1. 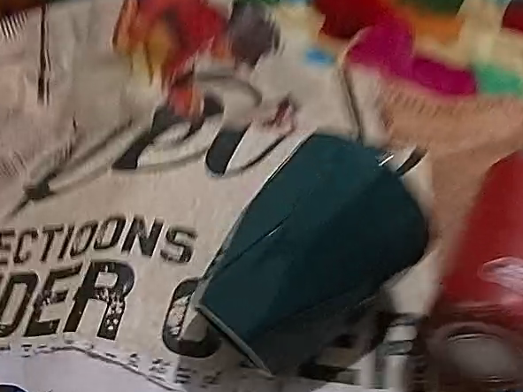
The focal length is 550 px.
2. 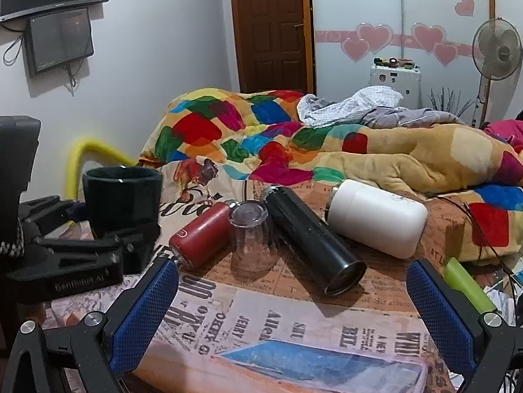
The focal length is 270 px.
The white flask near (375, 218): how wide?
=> 7.8 cm
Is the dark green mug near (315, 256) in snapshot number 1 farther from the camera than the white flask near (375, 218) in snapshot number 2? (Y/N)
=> N
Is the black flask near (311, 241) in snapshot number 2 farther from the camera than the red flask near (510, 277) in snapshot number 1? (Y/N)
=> Y
